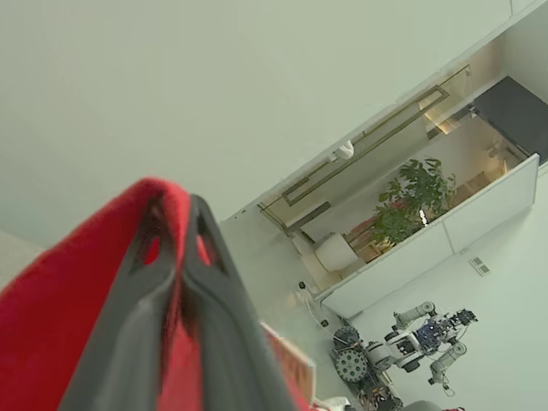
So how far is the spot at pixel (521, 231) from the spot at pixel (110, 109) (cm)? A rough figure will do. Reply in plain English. They're about 335 centimeters apart.
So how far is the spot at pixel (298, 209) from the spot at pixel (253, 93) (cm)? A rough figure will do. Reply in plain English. They're about 319 centimeters apart.
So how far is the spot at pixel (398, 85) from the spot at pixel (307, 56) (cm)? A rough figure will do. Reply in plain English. They're about 25 centimeters apart.
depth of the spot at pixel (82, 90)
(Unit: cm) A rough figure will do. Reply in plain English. Close to 66 centimeters.
